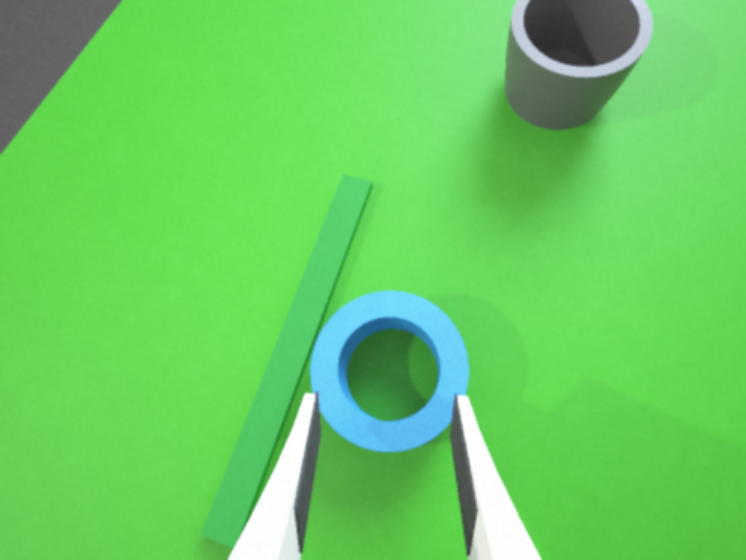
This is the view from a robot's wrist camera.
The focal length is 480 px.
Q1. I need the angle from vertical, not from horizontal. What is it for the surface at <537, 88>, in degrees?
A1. 4°

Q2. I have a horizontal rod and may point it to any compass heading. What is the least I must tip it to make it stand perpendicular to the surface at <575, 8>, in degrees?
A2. 4°

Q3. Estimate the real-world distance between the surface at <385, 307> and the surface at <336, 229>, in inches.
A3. 1.7 inches

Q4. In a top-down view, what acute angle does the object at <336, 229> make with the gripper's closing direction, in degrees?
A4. 73°

